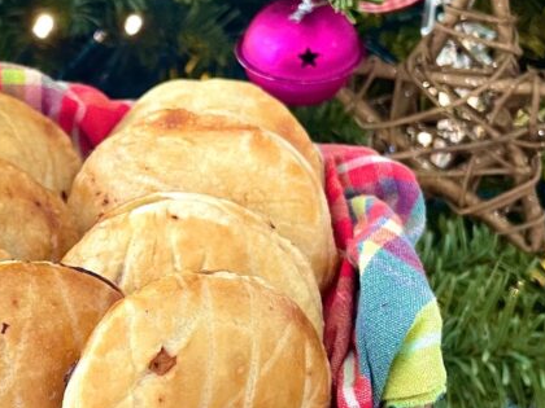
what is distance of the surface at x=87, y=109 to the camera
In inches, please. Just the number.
21.6

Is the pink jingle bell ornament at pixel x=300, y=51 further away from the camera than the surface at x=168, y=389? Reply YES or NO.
YES.

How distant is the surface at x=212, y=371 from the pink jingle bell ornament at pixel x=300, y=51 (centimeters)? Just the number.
16.6

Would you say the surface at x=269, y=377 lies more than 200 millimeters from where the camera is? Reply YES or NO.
YES.

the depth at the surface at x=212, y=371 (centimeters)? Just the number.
39.6

